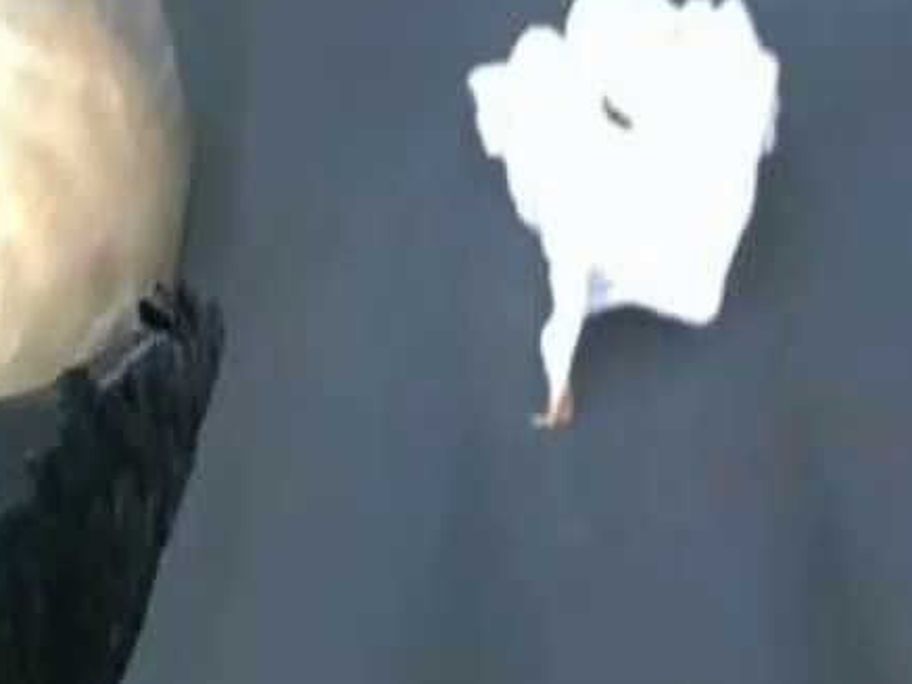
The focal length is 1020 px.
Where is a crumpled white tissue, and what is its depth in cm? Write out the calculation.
Location: (633, 151)
Edge pixels: (516, 215), (763, 163)
Size in the image = √((763 - 516)² + (215 - 163)²) = 252 px
Actual size ≈ 4.7 cm
Distance from the camera = focal length · actual size / size in the image = 1020 · 4.7 / 252 = 19.0 cm
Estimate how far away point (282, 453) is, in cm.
17.7
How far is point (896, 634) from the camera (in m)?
0.166
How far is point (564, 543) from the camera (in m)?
0.172
